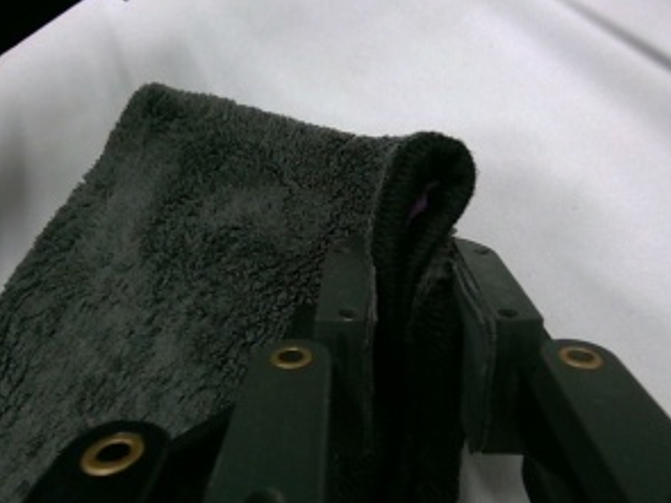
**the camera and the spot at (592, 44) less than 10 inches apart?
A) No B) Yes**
B

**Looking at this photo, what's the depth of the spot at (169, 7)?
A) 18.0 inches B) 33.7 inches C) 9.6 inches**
C

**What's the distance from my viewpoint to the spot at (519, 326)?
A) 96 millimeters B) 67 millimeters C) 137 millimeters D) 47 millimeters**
B

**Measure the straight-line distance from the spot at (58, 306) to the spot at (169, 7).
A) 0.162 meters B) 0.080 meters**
A

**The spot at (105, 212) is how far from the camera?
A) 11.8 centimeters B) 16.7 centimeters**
B

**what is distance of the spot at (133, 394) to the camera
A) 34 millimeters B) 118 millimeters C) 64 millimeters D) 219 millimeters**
B

